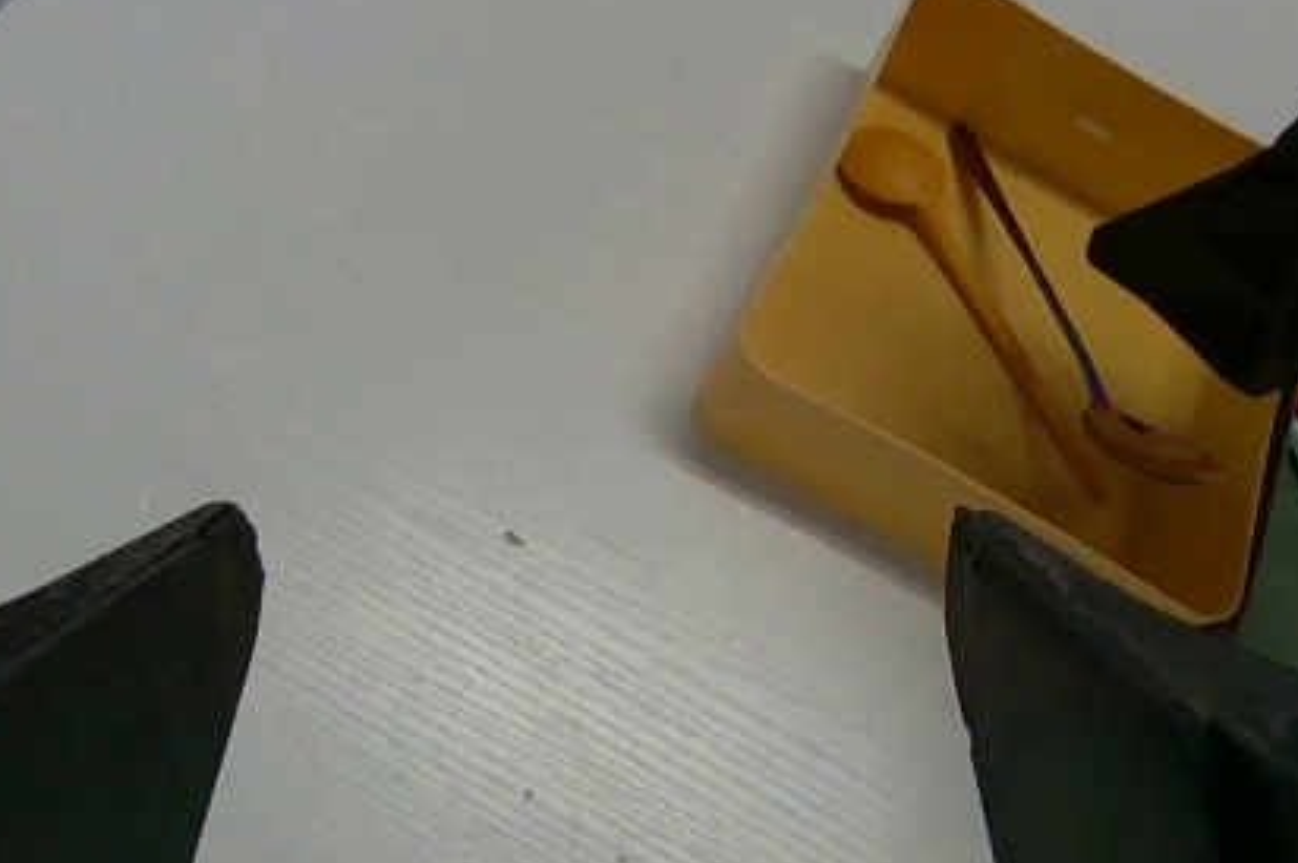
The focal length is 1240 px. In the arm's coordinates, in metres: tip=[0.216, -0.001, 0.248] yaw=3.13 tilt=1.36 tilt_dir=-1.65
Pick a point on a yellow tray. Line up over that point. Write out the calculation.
Yellow tray: at (858, 382)
Going straight down, the gripper lands at: (397, 817)
Gap right in the picture ≈ 0.153 m
Gap up in the picture ≈ 0.159 m
Picture right, in the arm's axes = (cos(yaw), sin(yaw)) = (cos(3.13), sin(3.13)) = (-1.000, 0.012)
Picture up, in the arm's axes = (-sin(yaw), cos(yaw)) = (-0.012, -1.000)
Move = gap right × picture right + gap up × picture up = 0.153 × (-1.000, 0.012) + 0.159 × (-0.012, -1.000) = (-0.155, -0.157) m
Target = tip + move = (0.216, -0.001) + (-0.155, -0.157) = (0.061, -0.158) m
Distance to move = √((-0.155)² + (-0.157)²) = 0.221 m
Lined up to begin with (within 0.02 m)? 0.221 ≥ 0.02, so no
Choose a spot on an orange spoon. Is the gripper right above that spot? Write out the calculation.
Orange spoon: at (893, 177)
Going straight down, the gripper lands at: (397, 817)
Gap right in the picture ≈ 0.171 m
Gap up in the picture ≈ 0.249 m
Picture right, in the arm's axes = (cos(yaw), sin(yaw)) = (cos(3.13), sin(3.13)) = (-1.000, 0.012)
Picture up, in the arm's axes = (-sin(yaw), cos(yaw)) = (-0.012, -1.000)
Move = gap right × picture right + gap up × picture up = 0.171 × (-1.000, 0.012) + 0.249 × (-0.012, -1.000) = (-0.174, -0.247) m
Target = tip + move = (0.216, -0.001) + (-0.174, -0.247) = (0.042, -0.248) m
Distance to move = √((-0.174)² + (-0.247)²) = 0.302 m
Lined up (within 0.02 m)? 0.302 ≥ 0.02, so no
